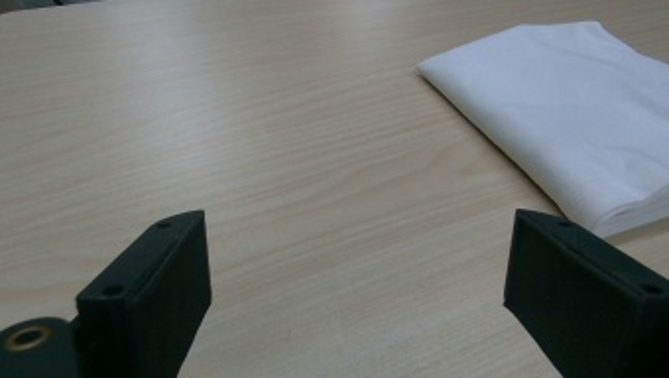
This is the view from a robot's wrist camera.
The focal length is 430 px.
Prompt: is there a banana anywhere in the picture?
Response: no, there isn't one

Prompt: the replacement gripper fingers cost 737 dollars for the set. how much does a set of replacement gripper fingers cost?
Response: a set costs 737 dollars.

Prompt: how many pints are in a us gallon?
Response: 8 pints

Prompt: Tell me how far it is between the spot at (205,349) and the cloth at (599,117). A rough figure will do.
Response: about 264 mm

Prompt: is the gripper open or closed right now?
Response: the gripper is open.

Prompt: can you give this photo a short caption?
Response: folded white cloth on a wooden table

